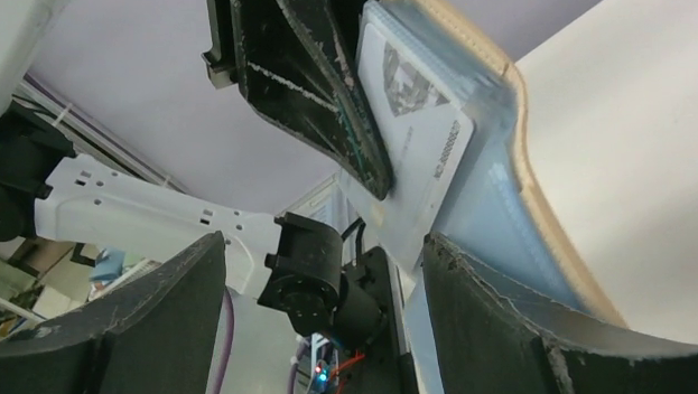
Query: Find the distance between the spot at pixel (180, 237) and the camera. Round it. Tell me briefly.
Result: In camera coordinates, the spot at pixel (180, 237) has a depth of 40cm.
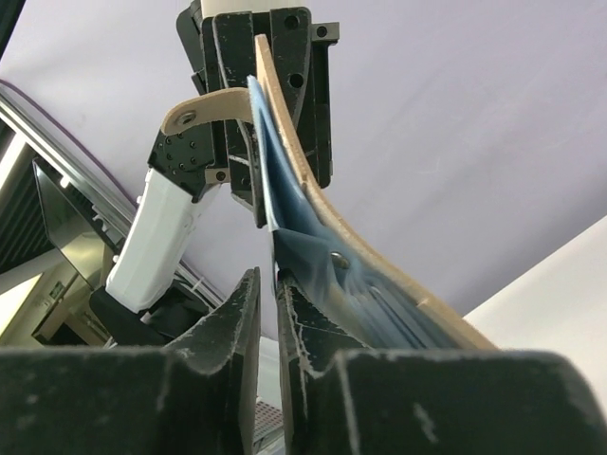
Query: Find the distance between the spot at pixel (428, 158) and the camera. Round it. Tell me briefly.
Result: In camera coordinates, the spot at pixel (428, 158) has a depth of 66cm.
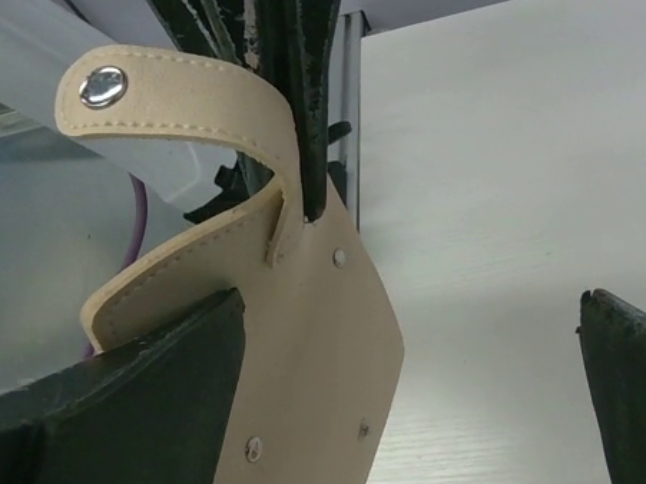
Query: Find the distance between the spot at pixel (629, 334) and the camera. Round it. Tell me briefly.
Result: In camera coordinates, the spot at pixel (629, 334) has a depth of 11cm.
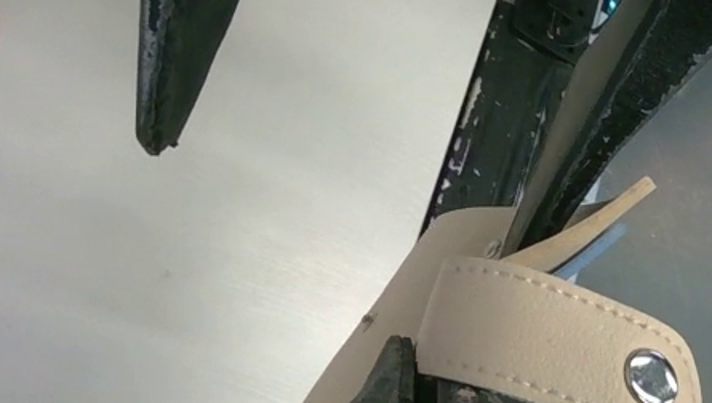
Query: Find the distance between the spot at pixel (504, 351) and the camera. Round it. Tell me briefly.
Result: In camera coordinates, the spot at pixel (504, 351) has a depth of 11cm.
